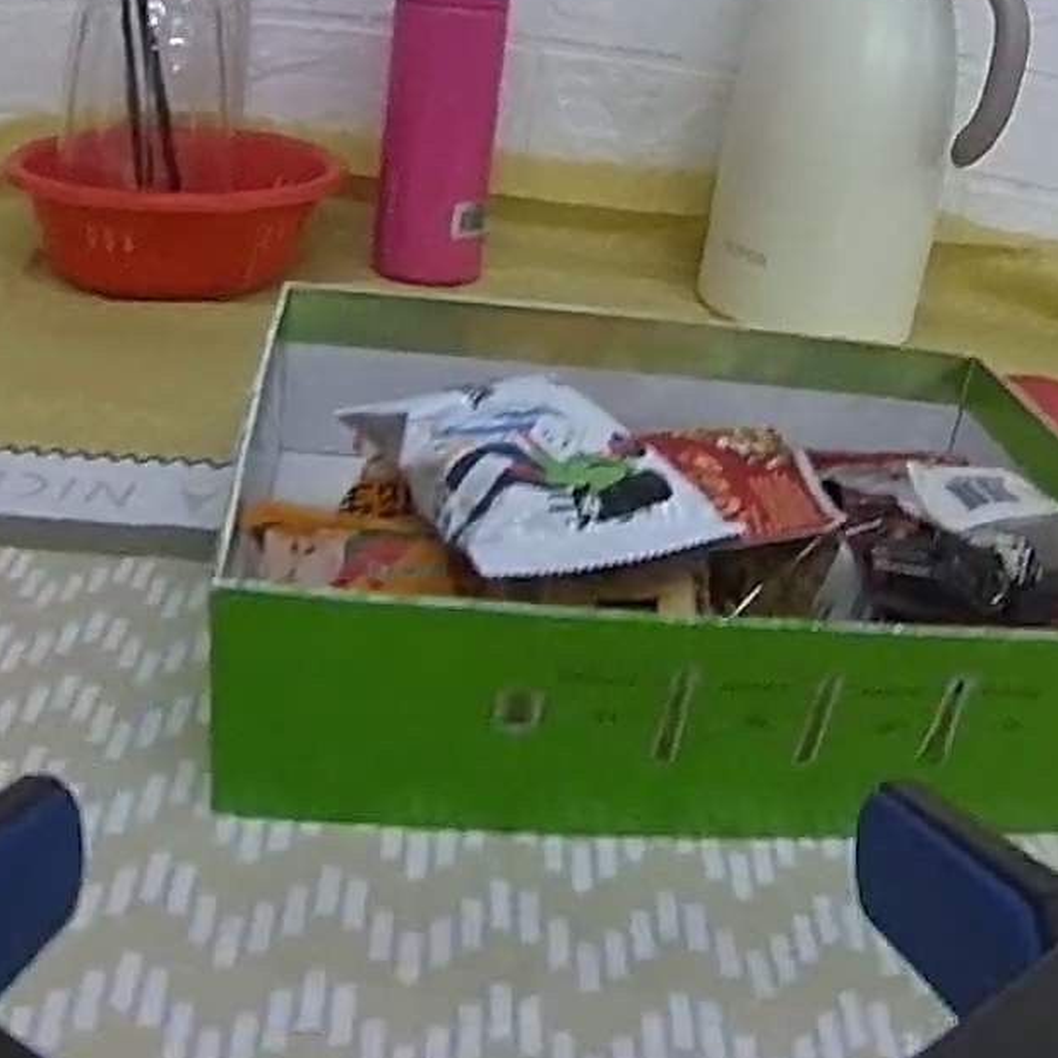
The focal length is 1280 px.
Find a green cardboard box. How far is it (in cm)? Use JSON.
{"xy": [707, 742], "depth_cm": 30.8}
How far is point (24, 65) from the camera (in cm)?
73.7
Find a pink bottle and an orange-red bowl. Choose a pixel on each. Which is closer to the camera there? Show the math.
Pink bottle: at (442, 108), depth ≈ 67.7 cm
Orange-red bowl: at (177, 211), depth ≈ 59.7 cm
Compare the depths: 59.7 < 67.7
Closer to the camera: orange-red bowl
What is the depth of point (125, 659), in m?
0.365
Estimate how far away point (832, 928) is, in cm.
30.0
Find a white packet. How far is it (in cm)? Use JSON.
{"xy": [553, 485], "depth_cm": 33.9}
